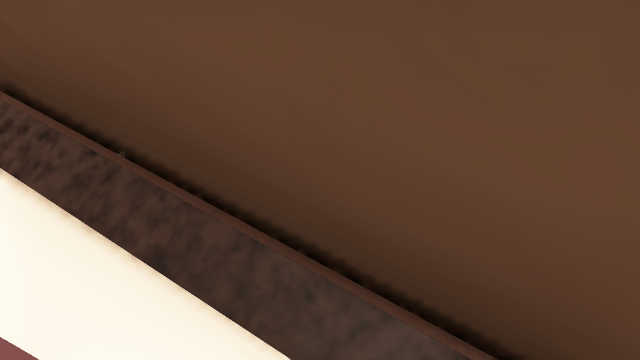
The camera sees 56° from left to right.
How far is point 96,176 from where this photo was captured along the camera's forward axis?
1358 mm

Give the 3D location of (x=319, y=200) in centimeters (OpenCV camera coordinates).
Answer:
(-0.1, 2.8, 82.9)

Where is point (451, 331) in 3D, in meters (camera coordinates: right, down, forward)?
(0.245, 0.282, 1.112)

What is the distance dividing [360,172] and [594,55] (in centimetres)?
35.7

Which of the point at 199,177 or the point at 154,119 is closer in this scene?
the point at 154,119

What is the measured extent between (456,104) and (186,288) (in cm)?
86.0

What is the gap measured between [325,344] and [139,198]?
542mm

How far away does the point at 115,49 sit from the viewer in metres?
0.76

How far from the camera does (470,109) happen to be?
397 mm

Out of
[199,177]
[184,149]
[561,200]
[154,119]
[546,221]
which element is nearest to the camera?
[561,200]

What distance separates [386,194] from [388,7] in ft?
1.04

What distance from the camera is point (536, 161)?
16.03 inches

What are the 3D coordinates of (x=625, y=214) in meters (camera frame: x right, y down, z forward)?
(0.205, 0.023, 0.401)

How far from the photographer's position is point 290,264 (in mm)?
1102

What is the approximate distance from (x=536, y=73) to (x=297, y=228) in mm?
798

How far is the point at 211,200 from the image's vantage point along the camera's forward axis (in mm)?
1393

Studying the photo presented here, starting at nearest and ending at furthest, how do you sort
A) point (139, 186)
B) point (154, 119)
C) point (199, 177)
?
point (154, 119), point (199, 177), point (139, 186)

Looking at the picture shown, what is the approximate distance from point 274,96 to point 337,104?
9.2 cm

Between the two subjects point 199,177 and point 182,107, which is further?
point 199,177

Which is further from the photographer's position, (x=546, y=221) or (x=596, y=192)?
(x=546, y=221)

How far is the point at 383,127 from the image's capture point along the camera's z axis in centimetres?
50.0

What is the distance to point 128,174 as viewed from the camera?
4.366ft

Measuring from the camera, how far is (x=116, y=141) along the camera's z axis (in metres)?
1.44
